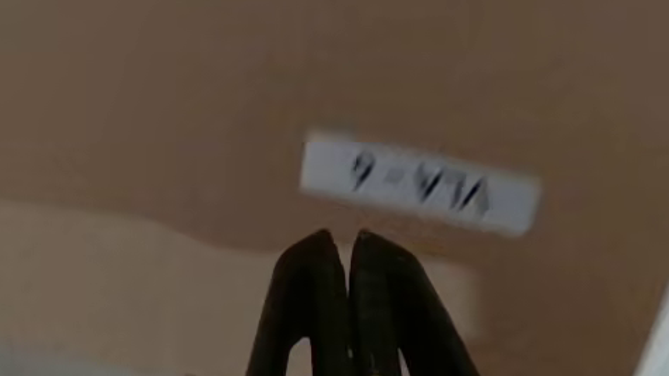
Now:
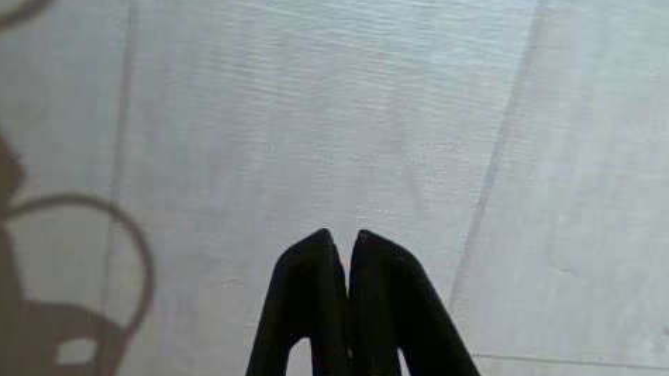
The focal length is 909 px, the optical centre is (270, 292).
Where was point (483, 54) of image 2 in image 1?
out of view
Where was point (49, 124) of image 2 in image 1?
out of view
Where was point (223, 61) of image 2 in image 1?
out of view
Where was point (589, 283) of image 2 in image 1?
out of view
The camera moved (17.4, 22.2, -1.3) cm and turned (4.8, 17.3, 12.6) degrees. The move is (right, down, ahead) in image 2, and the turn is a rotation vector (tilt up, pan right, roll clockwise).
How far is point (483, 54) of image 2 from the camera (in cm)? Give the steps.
In image 1: out of view, so can't triangulate
Depth by eye ≈ 45.1 cm
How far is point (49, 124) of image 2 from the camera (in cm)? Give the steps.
In image 1: out of view, so can't triangulate
Depth by eye ≈ 43.9 cm
